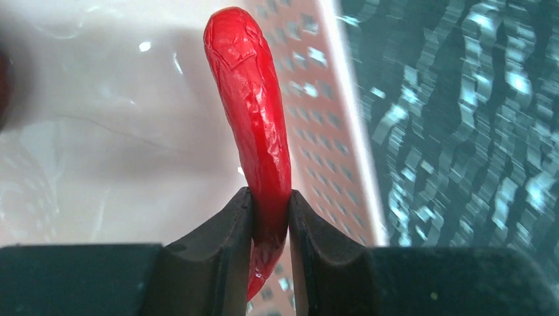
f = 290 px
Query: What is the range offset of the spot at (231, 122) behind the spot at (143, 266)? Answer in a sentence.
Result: It's 3.3 inches deeper.
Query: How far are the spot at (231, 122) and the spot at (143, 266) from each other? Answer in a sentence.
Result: It comes to 3.5 inches.
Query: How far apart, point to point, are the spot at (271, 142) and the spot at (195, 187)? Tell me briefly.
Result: Somewhere around 3.8 inches.
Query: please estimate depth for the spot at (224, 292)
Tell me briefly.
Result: Around 2.7 inches.
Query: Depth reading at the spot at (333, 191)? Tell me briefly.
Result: Estimated at 6.7 inches.
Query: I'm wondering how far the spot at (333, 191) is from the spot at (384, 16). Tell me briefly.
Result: 5.4 inches
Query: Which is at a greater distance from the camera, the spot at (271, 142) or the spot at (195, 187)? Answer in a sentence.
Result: The spot at (195, 187) is further away.
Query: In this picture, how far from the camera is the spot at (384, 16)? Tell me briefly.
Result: Around 8.2 inches.
